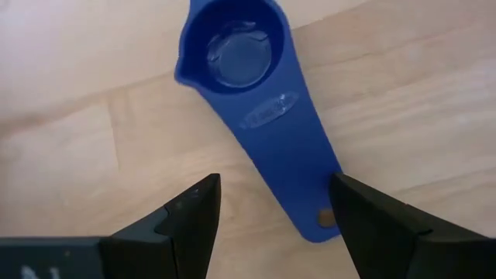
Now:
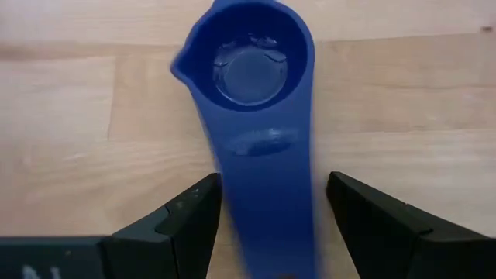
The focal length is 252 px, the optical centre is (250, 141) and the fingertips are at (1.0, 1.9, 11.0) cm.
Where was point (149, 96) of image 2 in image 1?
[142, 126]
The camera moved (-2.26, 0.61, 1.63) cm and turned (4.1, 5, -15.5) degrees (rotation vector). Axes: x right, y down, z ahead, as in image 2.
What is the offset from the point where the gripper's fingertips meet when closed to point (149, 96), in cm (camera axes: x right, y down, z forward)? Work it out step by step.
In image 1: (142, 126)
Lens distortion: small
Corrected for the turn = (142, 126) rotated by (-4.1, -5, 15.5) degrees = (122, 111)
Disparity in x = 122 - 149 = -27 px
Pixels from centre = 122 - 250 = -128 px
Depth = (focal length * move right - pixels from centre * move ahead) / disparity = (252 * (-2.26) - (-128) * 1.63) / (-27) = (-569.52 - (-208.64)) / (-27) = -360.88 / (-27) = 13.4 cm
Right of the camera = (x - centre x) * depth / focal length = (149 - 250) * 13.4 / 252 = -5.4 cm
Down from the camera = (y - centre y) * depth / focal length = (96 - 141) * 13.4 / 252 = -2.4 cm
Offset = (right, down, depth) - fingertips = (-5.4, -2.4, 13.4) - (1.0, 1.9, 11.0) = (-6.4, -4.3, 2.4) cm
If I closed now, would that point be between the fingertips? no
